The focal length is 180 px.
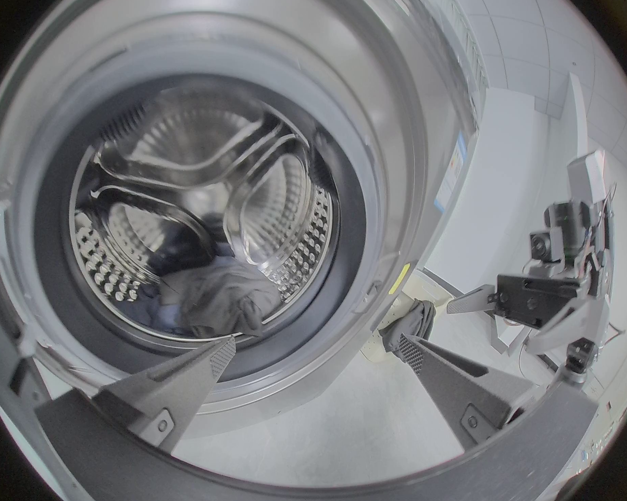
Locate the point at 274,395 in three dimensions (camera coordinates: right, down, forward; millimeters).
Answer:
(-71, 265, 261)

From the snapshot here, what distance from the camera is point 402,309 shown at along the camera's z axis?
0.548 meters

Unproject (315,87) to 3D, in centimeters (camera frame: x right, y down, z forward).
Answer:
(0.1, -9.3, 7.7)

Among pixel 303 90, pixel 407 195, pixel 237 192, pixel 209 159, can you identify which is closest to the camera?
pixel 303 90

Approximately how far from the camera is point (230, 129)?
0.898 ft

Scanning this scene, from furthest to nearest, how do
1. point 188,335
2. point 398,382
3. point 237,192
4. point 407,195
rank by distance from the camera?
1. point 398,382
2. point 237,192
3. point 188,335
4. point 407,195

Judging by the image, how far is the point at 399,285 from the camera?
11.00 inches

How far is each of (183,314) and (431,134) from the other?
399 millimetres

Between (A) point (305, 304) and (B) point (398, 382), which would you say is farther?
(B) point (398, 382)

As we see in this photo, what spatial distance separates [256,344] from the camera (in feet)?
0.780

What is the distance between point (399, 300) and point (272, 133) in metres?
0.619

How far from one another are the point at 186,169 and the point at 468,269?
8.479 feet

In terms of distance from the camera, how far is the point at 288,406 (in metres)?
0.358

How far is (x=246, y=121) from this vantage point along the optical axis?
28.2cm

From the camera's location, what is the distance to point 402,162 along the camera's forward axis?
15.0 centimetres

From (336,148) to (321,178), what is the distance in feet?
0.190

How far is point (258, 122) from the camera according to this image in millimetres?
297

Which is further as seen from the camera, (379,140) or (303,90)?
(379,140)

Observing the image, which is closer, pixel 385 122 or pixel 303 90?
pixel 303 90

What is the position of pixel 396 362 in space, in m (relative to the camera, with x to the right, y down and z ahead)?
(0.383, 0.521, 0.684)

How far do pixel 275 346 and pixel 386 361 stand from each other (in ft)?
2.278

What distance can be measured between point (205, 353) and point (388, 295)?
0.905 ft

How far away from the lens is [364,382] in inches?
21.85
